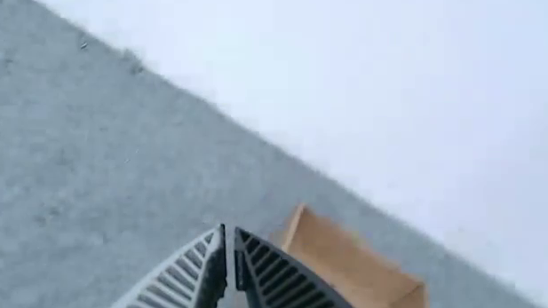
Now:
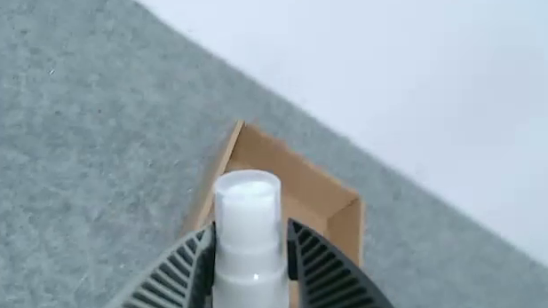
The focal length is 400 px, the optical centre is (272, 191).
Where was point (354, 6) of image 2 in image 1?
[406, 95]
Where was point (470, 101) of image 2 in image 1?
[534, 183]
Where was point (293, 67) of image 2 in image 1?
[346, 152]
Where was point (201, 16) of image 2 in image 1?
[258, 109]
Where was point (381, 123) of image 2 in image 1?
[439, 206]
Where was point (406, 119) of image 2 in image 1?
[465, 201]
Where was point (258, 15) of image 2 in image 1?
[311, 106]
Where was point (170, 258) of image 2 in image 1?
on the gripper
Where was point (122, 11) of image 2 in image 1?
[188, 107]
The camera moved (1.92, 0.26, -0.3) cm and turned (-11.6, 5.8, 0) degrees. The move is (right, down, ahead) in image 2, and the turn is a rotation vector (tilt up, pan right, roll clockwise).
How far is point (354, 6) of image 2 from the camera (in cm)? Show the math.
Same point in image 1: (406, 95)
Lens distortion: small
Without the rotation = (406, 95) rotated by (11.6, -5.8, 0) degrees = (370, 8)
Parallax in x = 370 − 354 = 16 px
Pixels from centre = 370 − 272 = 98 px
Depth = (focal length × move right − pixels from centre × move ahead) ÷ parallax = (400 × 1.92 − 98 × (-0.3)) ÷ 16 = (768 − (-29.4)) ÷ 16 = 797.4 ÷ 16 = 49.8 cm
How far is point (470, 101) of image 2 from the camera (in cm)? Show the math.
Same point in image 1: (534, 183)
Lens distortion: small
Without the rotation = (534, 183) rotated by (11.6, -5.8, 0) degrees = (485, 103)
Parallax in x = 485 − 470 = 15 px
Pixels from centre = 485 − 272 = 213 px
Depth = (focal length × move right − pixels from centre × move ahead) ÷ parallax = (400 × 1.92 − 213 × (-0.3)) ÷ 15 = (768 − (-63.9)) ÷ 15 = 831.9 ÷ 15 = 55.5 cm
